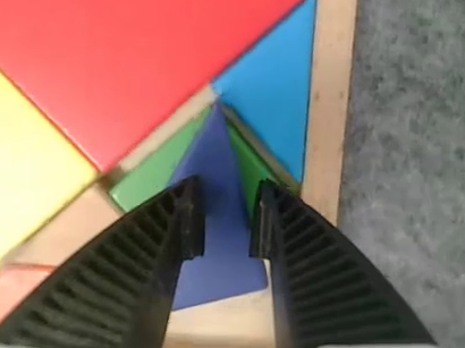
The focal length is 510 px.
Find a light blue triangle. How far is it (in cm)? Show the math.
Pixel: (276, 98)
Edge pixels: (213, 81), (308, 89)
Apparent size = sqrt((308 - 213)^2 + (89 - 81)^2) = 95 px
Actual size ≈ 2.5 cm
Depth = focal length * actual size / apparent size = 510 * 2.5 / 95 = 13.4 cm
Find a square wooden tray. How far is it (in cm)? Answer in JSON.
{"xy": [332, 69], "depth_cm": 13.0}
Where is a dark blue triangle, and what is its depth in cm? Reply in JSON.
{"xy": [213, 154], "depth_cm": 13.3}
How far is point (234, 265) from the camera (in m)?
0.135
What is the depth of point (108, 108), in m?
0.137
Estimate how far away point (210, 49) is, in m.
0.132
